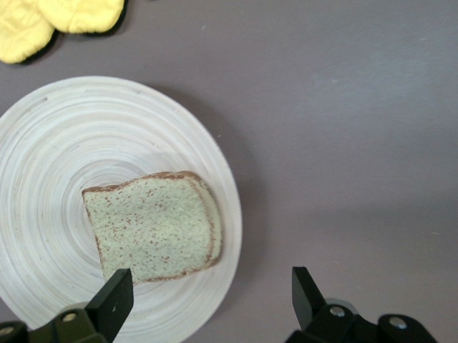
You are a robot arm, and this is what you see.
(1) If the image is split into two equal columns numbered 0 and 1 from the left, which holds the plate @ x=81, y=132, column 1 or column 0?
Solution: column 0
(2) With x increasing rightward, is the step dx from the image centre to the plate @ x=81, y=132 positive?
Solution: no
